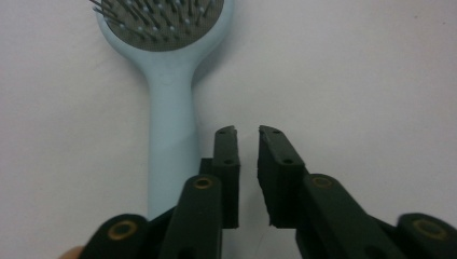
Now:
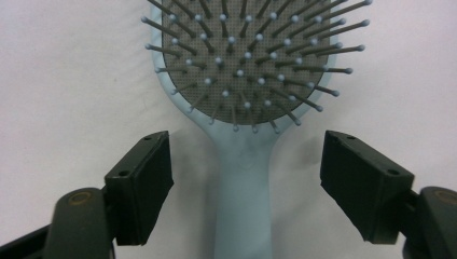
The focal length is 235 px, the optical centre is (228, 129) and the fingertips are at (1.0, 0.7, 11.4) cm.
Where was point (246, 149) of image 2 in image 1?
[166, 69]
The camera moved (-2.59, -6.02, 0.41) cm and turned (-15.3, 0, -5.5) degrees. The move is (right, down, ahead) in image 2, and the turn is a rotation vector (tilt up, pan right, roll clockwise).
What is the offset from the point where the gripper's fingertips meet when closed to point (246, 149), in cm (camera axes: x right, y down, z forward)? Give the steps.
Same point in image 1: (166, 69)
Lens distortion: small
With the camera's turn undone = (166, 69) rotated by (15.3, 0, 5.5) degrees = (169, -11)
Shift in y = -11 − 149 = -160 px
Pixels from centre = -11 − 129 = -140 px
Depth = (focal length × move down − pixels from centre × move ahead) ÷ shift = (235 × (-6.02) − (-140) × 0.41) ÷ (-160) = (-1414.7 − (-57.4)) ÷ (-160) = -1357.3 ÷ (-160) = 8.5 cm
Right of the camera = (x − centre x) × depth ÷ focal length = (246 − 228) × 8.5 ÷ 235 = 0.7 cm
Down from the camera = (y − centre y) × depth ÷ focal length = (149 − 129) × 8.5 ÷ 235 = 0.7 cm
From the fingertips = (right, down, depth) − fingertips = (0.7, 0.7, 8.5) − (1.0, 0.7, 11.4) = (-0.3, 0.0, -2.9) cm
Between the fingers? maybe
